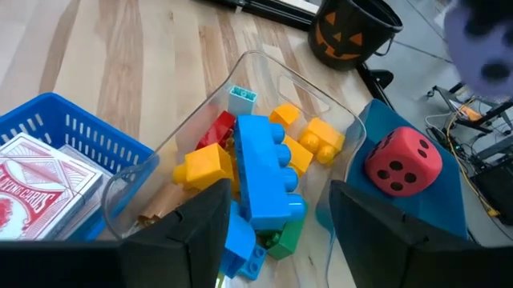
Cropping away the upper part of the picture bit by bit, which of the green brick near 282,239 or the red brick near 215,130 is the last to remain?
A. the green brick
B. the red brick
A.
Would it be a mistake to describe the red die near 402,162 as being to the right of the red brick near 215,130 in this photo?
A. yes
B. no
B.
Discarding the one that sits lower in the picture, which of the green brick near 282,239 or the red die near 402,162 is kept?
A. the green brick
B. the red die
B.
Would sliding the long blue brick near 264,170 a little rightward in the image bring it nearer to the red die near 402,162?
A. no
B. yes
B.
